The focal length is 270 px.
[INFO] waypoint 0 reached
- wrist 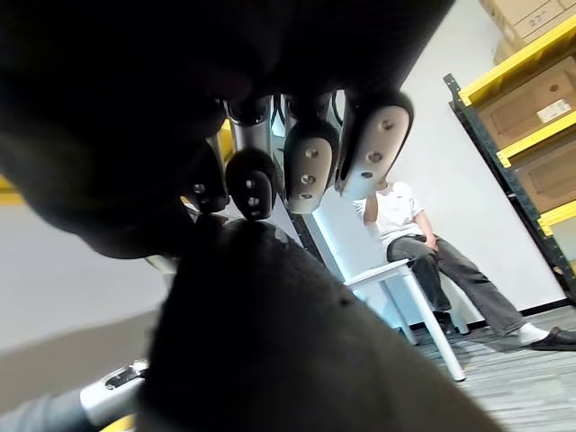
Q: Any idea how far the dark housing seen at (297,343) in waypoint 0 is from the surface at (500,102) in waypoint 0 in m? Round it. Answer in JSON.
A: {"answer_m": 1.9}
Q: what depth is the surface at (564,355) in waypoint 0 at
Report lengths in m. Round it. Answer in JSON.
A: {"answer_m": 1.1}
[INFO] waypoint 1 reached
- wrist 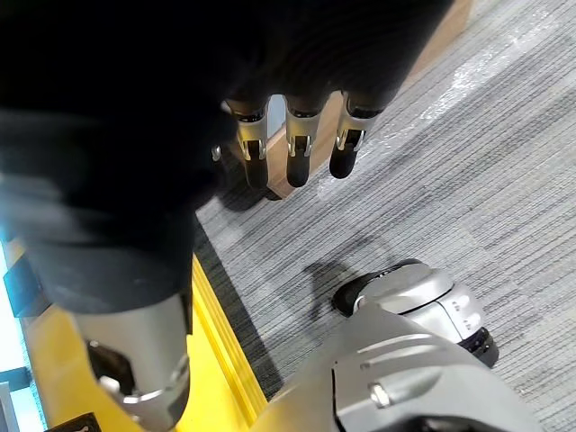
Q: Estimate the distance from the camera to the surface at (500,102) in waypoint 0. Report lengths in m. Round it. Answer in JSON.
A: {"answer_m": 1.4}
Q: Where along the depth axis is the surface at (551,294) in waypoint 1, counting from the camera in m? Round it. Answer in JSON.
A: {"answer_m": 0.4}
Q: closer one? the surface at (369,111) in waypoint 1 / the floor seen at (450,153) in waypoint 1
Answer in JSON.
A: {"answer": "surface at (369,111) in waypoint 1"}
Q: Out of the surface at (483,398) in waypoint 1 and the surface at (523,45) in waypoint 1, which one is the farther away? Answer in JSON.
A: {"answer": "surface at (523,45) in waypoint 1"}
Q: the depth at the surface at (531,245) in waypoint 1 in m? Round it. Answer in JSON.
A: {"answer_m": 0.5}
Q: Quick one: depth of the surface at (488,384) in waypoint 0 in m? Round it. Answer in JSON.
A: {"answer_m": 1.2}
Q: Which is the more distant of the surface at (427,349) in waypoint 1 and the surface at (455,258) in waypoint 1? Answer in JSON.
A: {"answer": "surface at (455,258) in waypoint 1"}
